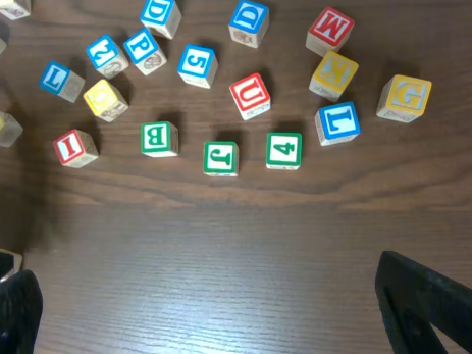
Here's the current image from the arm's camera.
Would rotating the camera to the right push the yellow cube at 333,74 further from the centre of view?
no
If a sheet slid horizontally across the camera's lens and covered the fish-picture cube at 249,21 before the yellow cube at 333,74, which side did it come in from, left or right?
left
